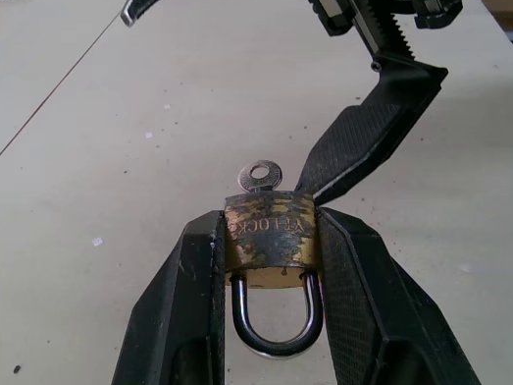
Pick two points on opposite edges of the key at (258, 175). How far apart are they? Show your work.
True size ≈ 1.3 cm
Edges: (237, 178), (282, 173)
Size in pixels = √((282 - 237)² + (178 - 173)²) = 45 px
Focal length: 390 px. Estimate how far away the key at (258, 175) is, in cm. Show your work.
Depth = focal length × true size / size in pixels = 390 × 1.3 / 45 = 11.3 cm
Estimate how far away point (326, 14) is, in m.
0.143
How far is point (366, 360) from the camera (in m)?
0.062
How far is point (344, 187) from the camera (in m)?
0.119
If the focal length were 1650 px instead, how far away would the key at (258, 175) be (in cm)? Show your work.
Depth = focal length × true size / size in pixels = 1650 × 1.3 / 45 = 47.7 cm
